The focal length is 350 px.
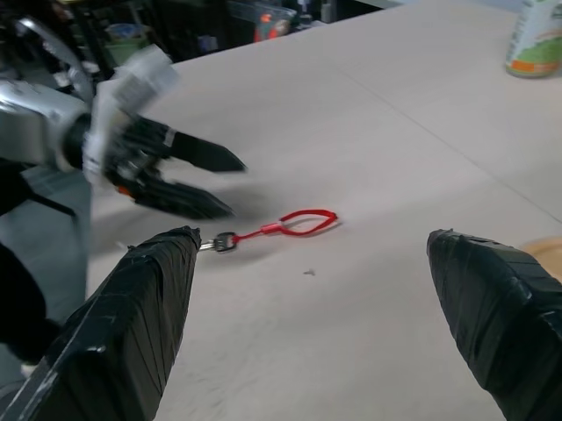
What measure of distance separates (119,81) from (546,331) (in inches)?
10.72

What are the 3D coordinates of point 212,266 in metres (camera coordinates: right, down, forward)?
(-0.055, 0.049, 0.298)

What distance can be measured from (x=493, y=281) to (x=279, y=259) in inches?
9.02

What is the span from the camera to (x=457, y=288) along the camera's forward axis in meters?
0.085

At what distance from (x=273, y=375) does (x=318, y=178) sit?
19.8cm

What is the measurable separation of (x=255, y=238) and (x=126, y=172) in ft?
0.396

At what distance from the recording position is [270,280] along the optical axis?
0.281 metres

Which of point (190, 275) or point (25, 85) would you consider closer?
point (190, 275)

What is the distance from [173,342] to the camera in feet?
0.263

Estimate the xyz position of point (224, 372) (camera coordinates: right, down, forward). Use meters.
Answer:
(-0.035, 0.112, 0.235)

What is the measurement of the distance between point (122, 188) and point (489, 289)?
26.8cm

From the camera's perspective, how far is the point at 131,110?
0.851 feet

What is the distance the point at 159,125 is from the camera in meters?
0.293

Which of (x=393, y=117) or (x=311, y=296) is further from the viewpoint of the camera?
(x=393, y=117)

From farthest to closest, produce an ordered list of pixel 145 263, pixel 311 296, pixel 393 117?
pixel 393 117 > pixel 311 296 > pixel 145 263

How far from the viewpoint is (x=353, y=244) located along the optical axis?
11.56 inches

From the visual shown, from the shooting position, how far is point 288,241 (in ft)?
1.003

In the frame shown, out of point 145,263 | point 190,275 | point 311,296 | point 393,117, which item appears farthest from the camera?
point 393,117

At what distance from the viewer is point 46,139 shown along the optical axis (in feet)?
0.935

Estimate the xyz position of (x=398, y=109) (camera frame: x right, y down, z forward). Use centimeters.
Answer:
(15.7, -12.8, 44.4)

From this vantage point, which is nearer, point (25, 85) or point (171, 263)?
point (171, 263)

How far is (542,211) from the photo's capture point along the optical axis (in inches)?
11.51

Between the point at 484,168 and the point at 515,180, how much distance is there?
1.16 inches
